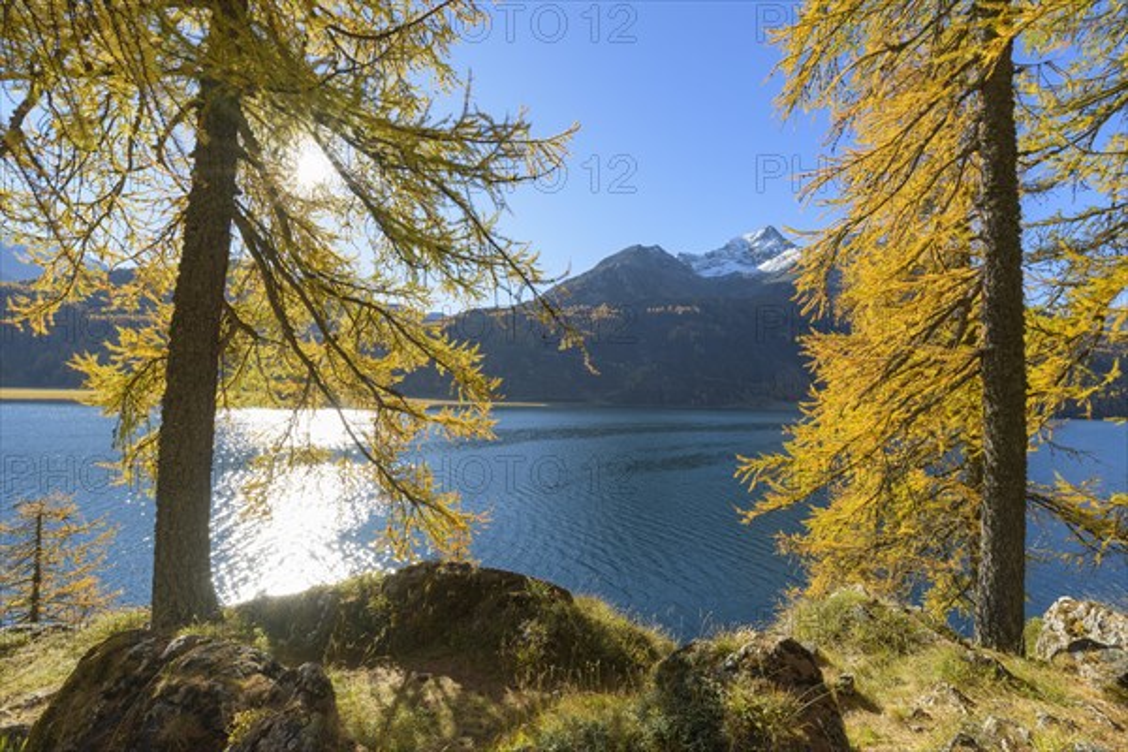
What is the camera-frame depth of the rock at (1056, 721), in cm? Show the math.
Edge pixels: (1036, 718), (1074, 722)
Actual size across the line of sight ≈ 30.1 cm
Size in the image = √((1074 - 1036)² + (722 - 718)²) = 38 px
Focal length ≈ 540 px
Distance from the camera = focal length · actual size / size in the image = 540 · 30.1 / 38 = 427.7 cm
